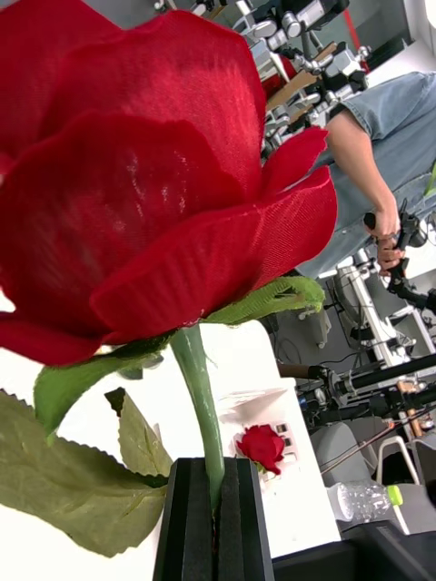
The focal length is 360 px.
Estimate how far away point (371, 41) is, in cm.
363.8
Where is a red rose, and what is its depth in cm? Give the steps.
Position in the image: (265, 447)
Edges: (244, 433), (283, 457)
Apparent size = √((283 − 244)² + (457 − 433)²) = 46 px
Actual size ≈ 7.8 cm
Depth = focal length × actual size ÷ apparent size = 360 × 7.8 ÷ 46 = 61.0 cm
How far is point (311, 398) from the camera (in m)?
0.982
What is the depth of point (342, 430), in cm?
177.6
